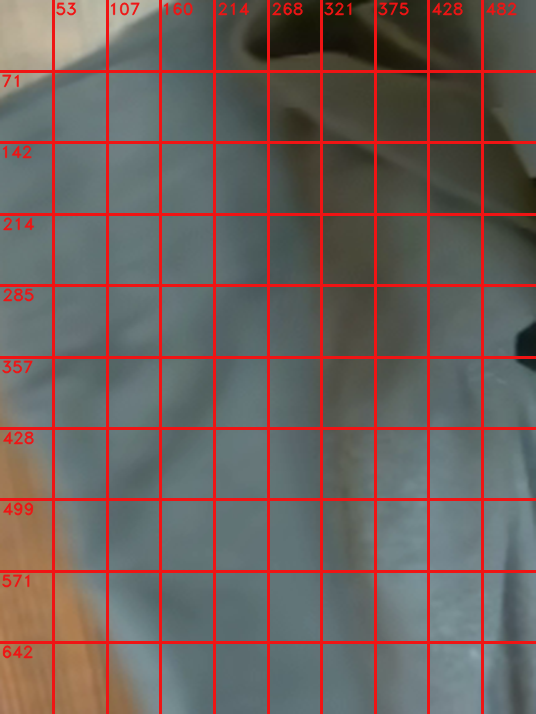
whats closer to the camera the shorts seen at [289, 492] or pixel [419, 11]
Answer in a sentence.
Pixel [419, 11] is nearer the lens.
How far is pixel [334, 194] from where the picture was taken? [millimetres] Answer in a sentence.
Its depth is about 196mm.
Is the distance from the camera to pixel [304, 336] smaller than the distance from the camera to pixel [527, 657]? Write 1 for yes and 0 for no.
1
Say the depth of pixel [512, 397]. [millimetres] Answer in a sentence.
That's 214mm.
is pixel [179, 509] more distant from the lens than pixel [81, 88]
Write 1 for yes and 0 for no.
1
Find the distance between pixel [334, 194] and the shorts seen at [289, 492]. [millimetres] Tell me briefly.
Around 84mm, point to point.
